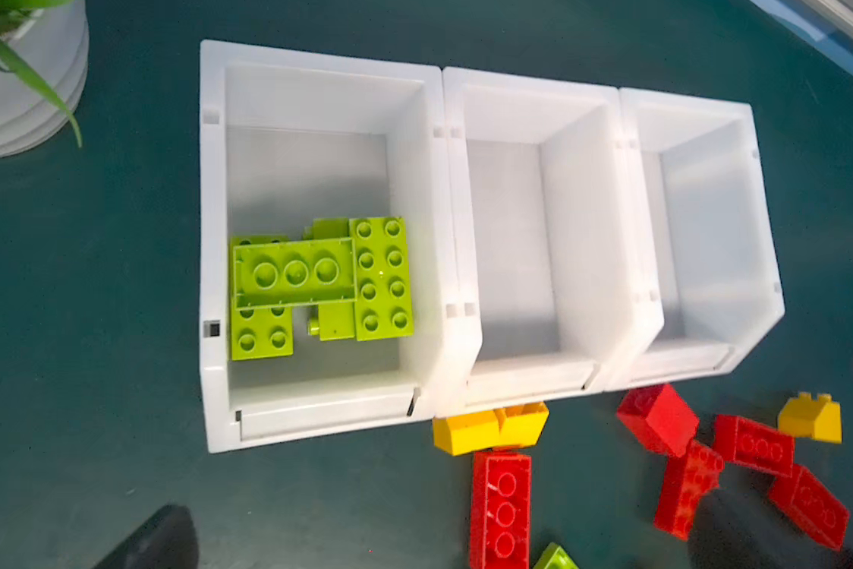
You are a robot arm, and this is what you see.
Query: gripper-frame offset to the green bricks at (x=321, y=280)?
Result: Left by 5.6 cm, then down by 5.6 cm, then forward by 16.7 cm.
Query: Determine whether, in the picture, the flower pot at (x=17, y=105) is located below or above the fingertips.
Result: Above.
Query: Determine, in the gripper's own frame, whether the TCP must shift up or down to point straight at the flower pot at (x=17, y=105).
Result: Up.
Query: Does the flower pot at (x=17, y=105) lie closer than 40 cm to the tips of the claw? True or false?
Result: True.
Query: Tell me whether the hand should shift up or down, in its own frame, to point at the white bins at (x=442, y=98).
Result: Up.
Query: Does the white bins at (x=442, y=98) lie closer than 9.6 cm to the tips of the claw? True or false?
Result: False.
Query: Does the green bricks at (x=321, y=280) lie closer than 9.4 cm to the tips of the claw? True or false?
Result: False.
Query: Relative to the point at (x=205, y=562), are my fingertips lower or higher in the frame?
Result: Higher.
